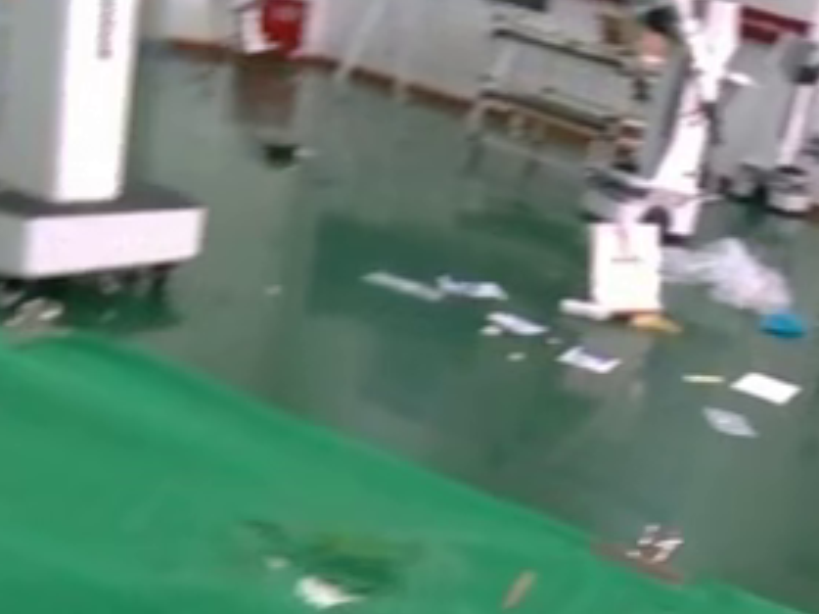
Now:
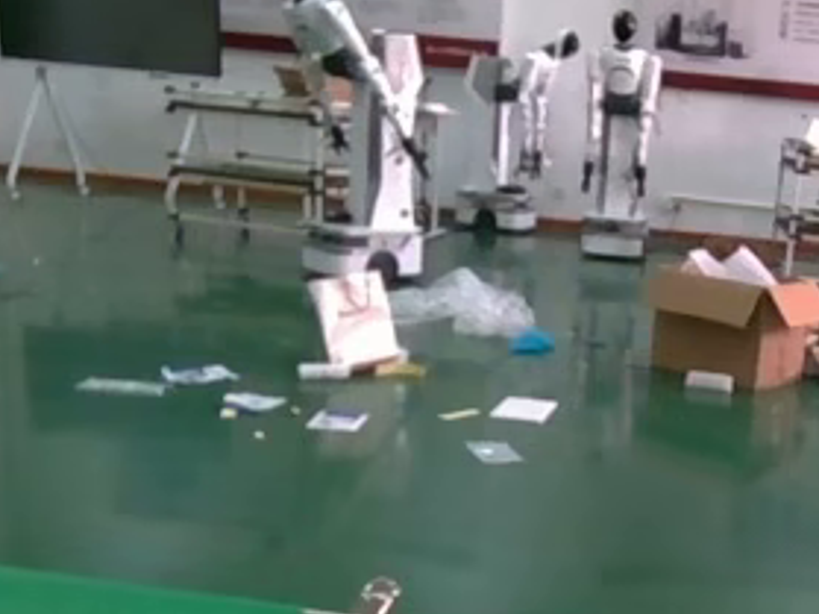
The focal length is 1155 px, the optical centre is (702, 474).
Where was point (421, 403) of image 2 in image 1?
[663, 360]
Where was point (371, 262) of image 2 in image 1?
[647, 215]
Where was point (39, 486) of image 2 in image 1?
[317, 360]
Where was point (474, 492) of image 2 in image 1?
[698, 455]
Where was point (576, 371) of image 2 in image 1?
[816, 361]
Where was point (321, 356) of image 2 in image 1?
[584, 295]
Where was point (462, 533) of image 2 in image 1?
[683, 493]
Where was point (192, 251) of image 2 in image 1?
[482, 171]
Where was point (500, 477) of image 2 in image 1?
[728, 447]
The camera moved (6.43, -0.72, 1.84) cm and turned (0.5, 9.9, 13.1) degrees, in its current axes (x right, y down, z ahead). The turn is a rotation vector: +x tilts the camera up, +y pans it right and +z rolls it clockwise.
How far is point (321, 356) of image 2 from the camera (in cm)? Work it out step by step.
Match in image 1: (584, 295)
Lens distortion: small
Corrected for the turn = (584, 295) rotated by (-0.5, -9.9, -13.1) degrees = (340, 355)
Disparity in x = 340 − 321 = 19 px
Pixels from centre = 340 − 702 = -362 px
Depth = (focal length × move right − pixels from centre × move ahead) ÷ disparity = (1155 × 6.43 − (-362) × 1.84) ÷ 19 = (7426.65 − (-666.08)) ÷ 19 = 8092.73 ÷ 19 = 425.9 cm
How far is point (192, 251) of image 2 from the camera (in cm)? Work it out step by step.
Match in image 1: (482, 171)
Lens distortion: small
Corrected for the turn = (482, 171) rotated by (-0.5, -9.9, -13.1) degrees = (201, 250)
Disparity in x = 201 − 192 = 9 px, too small to triangulate
Depth ≈ 593.6 cm
